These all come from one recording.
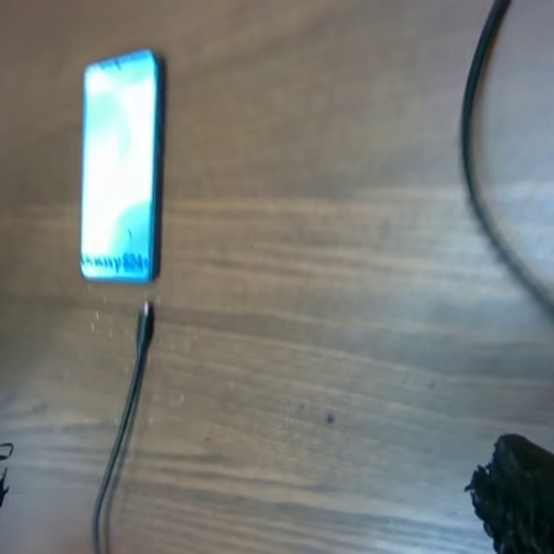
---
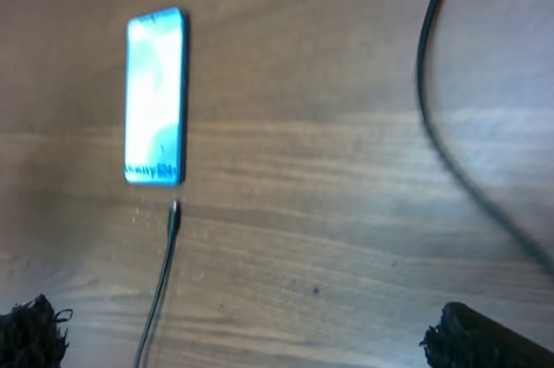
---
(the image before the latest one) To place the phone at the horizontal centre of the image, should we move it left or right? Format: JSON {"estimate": "right"}
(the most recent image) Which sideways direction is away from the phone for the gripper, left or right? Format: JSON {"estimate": "right"}
